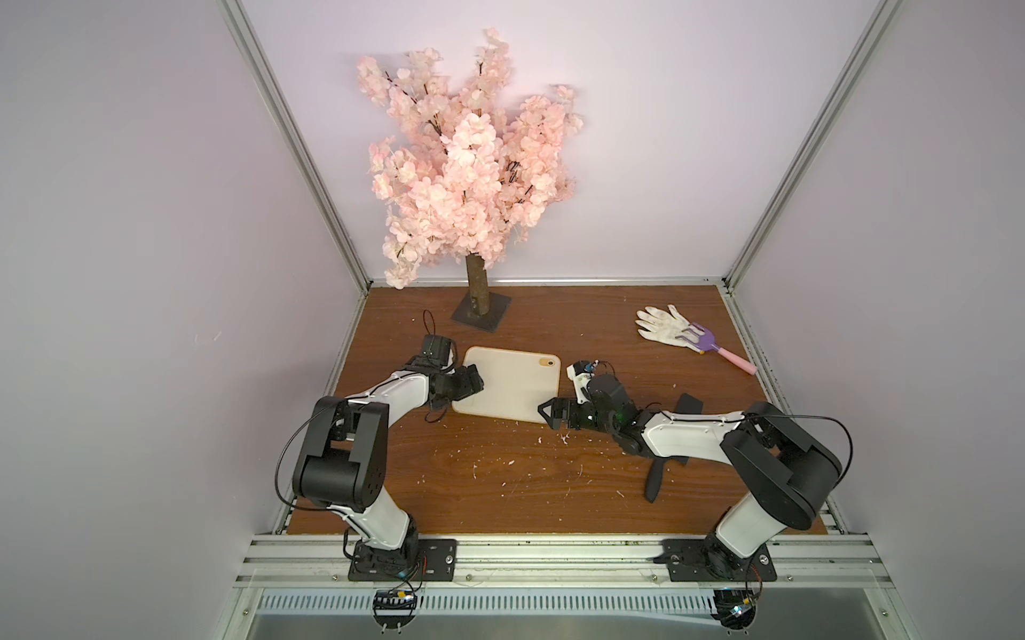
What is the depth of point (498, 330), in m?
1.13
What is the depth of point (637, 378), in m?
1.02
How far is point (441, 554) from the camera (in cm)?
75.7
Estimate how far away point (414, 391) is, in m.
0.64
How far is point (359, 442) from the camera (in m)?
0.48
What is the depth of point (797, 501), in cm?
44.0
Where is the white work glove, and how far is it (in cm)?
(656, 325), 112.2 cm
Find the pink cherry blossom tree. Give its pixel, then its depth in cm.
(460, 201), 65.8 cm
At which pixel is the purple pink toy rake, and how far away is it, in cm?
(707, 342), 106.8 cm
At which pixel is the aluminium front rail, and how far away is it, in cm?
(551, 562), 76.0 cm
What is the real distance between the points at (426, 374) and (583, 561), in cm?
48.4
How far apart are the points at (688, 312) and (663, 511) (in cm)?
57.4
